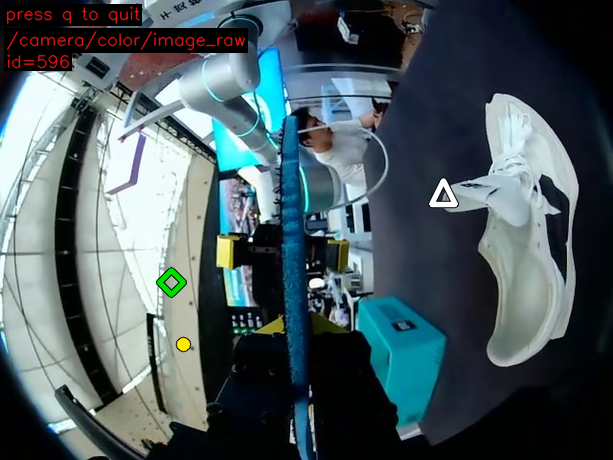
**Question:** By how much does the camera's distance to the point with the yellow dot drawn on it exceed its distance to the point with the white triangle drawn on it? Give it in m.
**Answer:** 4.3

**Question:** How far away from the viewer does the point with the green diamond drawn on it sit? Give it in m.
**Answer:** 4.8

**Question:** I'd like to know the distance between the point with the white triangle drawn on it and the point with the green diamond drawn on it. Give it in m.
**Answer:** 6.2

